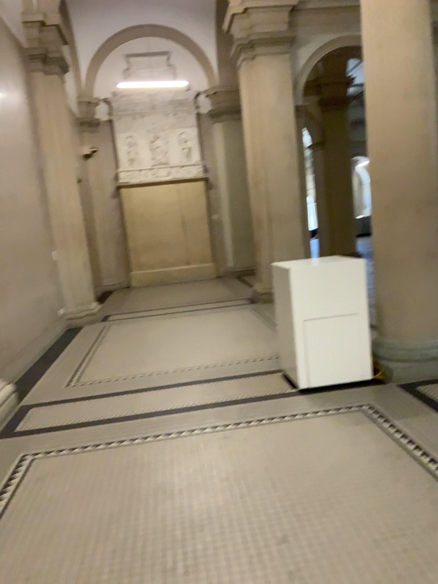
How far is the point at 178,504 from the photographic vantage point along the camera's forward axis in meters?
2.47

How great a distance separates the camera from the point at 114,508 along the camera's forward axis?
2.50m

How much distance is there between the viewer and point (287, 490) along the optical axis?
8.16 feet

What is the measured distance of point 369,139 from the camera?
12.7 feet

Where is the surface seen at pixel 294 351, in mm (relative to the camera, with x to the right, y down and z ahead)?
(591, 485, 3852)

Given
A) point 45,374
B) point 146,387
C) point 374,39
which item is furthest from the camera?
point 45,374

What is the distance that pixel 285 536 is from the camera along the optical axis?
214 cm

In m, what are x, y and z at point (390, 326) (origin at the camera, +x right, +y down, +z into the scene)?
(1.41, 0.30, 4.01)

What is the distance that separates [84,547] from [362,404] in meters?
2.12

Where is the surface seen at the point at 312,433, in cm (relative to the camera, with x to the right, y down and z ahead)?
(59, 92, 311)

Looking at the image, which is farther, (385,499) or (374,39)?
(374,39)

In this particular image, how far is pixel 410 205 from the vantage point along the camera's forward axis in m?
3.81

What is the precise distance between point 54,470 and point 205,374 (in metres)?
1.80

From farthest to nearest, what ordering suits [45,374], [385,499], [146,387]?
[45,374] → [146,387] → [385,499]

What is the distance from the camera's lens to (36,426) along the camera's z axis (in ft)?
12.1

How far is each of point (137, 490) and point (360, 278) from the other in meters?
2.29

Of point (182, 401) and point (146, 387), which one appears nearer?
point (182, 401)

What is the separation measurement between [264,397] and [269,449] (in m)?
0.90

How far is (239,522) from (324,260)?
2168 millimetres

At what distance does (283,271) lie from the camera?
3.83m

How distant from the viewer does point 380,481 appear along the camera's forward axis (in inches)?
98.0

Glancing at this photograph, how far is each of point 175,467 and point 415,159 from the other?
2.86m
